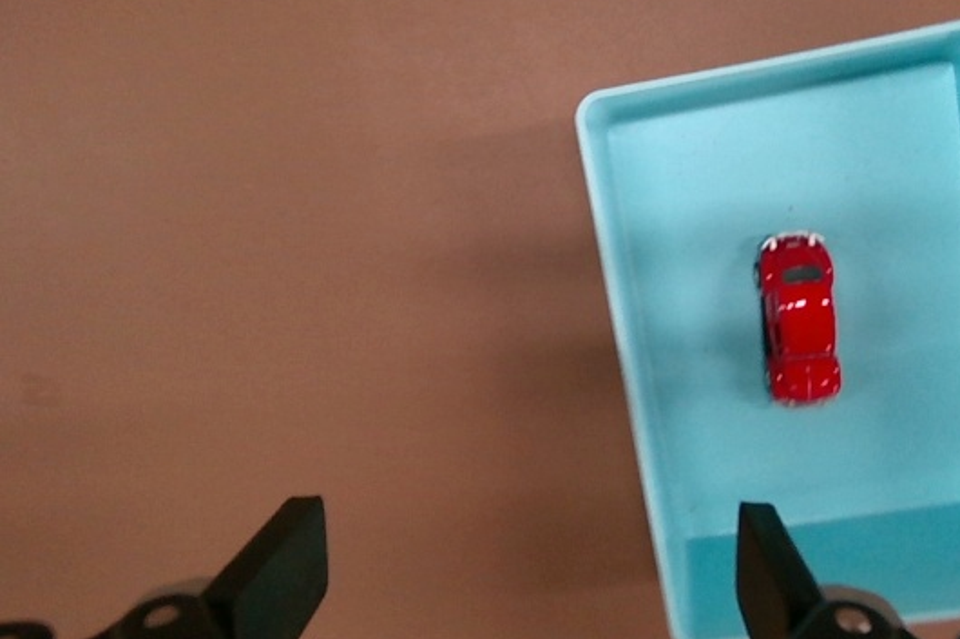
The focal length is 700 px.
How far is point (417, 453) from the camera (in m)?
0.491
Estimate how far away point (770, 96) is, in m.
0.434
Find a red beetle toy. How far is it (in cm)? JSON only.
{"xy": [797, 319], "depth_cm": 42.4}
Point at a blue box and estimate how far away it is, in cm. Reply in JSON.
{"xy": [816, 62], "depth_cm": 35.7}
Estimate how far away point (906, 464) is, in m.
0.474
